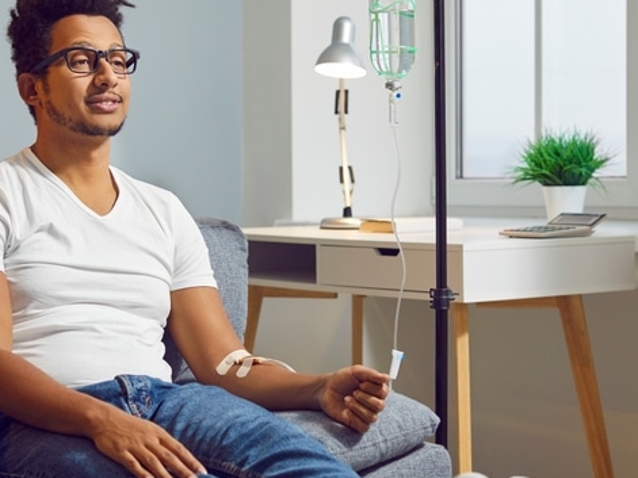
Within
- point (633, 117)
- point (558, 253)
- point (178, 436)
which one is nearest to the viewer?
point (178, 436)

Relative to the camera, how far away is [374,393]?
91.6 inches

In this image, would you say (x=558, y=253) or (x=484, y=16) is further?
(x=484, y=16)

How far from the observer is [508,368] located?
3.98m

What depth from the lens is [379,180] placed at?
4233mm

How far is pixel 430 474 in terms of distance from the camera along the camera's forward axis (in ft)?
8.28

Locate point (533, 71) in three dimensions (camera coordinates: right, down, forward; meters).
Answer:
(0.58, -0.46, 4.12)

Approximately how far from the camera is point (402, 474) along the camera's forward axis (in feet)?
8.13

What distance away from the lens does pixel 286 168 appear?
410cm

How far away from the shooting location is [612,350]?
3.74 metres

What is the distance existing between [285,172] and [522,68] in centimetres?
71

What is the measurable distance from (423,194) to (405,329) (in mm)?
427

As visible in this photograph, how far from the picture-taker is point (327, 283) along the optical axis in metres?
3.40

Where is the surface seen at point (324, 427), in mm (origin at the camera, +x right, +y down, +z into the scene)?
(8, 292, 2376)

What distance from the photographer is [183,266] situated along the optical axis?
2596 mm

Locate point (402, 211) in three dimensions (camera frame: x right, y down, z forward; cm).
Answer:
(24, -8, 430)

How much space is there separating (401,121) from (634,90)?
2.41ft

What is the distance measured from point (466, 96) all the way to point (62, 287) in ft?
7.08

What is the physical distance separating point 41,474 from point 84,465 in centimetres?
8

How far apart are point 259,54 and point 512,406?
1173mm

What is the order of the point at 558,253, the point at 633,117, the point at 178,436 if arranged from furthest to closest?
the point at 633,117, the point at 558,253, the point at 178,436

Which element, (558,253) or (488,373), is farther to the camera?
(488,373)

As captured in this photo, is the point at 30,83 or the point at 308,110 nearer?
the point at 30,83
